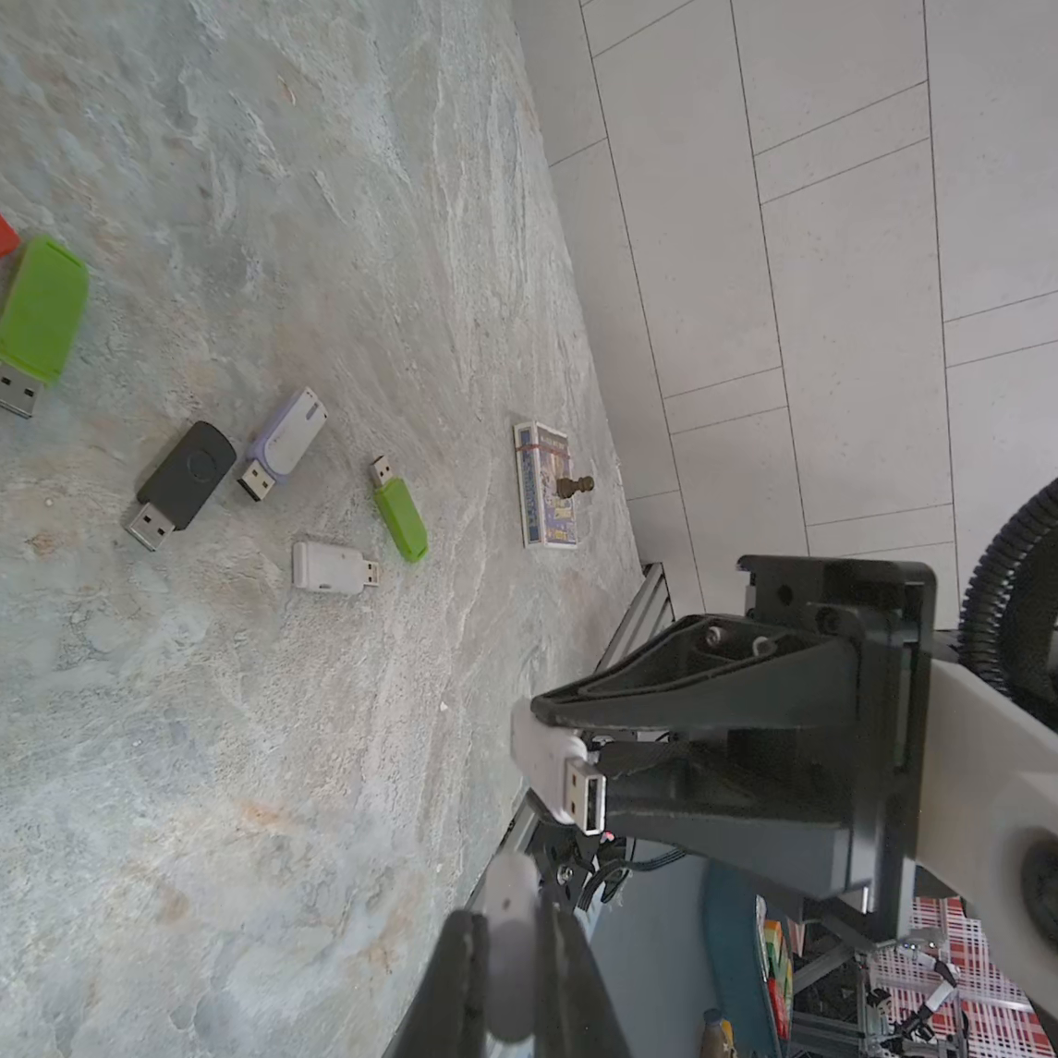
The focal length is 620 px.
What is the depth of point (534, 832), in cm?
41.9
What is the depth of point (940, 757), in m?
0.154
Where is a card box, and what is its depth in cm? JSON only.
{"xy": [542, 485], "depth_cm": 45.6}
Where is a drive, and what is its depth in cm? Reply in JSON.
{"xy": [565, 778], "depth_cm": 14.8}
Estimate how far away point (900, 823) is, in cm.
16.2
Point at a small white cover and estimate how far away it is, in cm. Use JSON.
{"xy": [512, 945], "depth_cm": 8.4}
